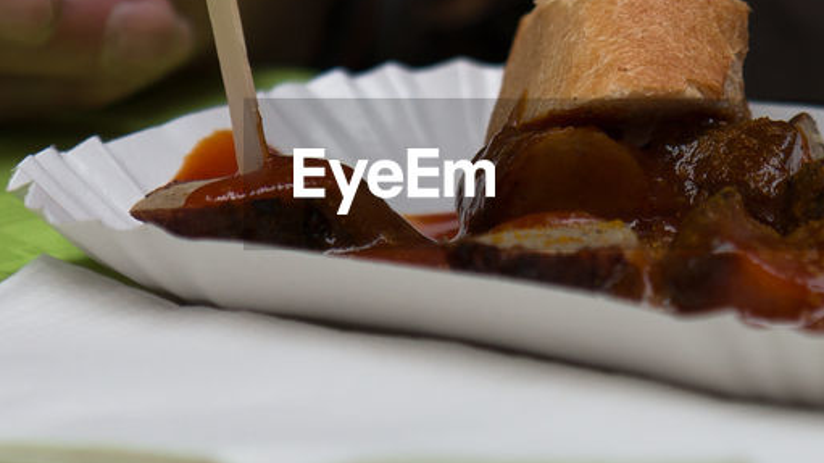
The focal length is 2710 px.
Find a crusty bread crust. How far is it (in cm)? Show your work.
Pixel: (626, 54)
Edges: (503, 73), (745, 37)
Apparent size = √((745 - 503)² + (73 - 37)²) = 245 px
True size ≈ 4.2 cm
Depth = focal length × true size / apparent size = 2710 × 4.2 / 245 = 46.5 cm
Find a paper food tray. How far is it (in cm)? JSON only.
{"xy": [495, 300], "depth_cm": 38.1}
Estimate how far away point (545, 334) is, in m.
0.380
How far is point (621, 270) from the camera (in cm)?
38.9
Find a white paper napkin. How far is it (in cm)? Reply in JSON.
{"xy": [344, 436], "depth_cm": 35.8}
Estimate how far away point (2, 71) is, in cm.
54.2
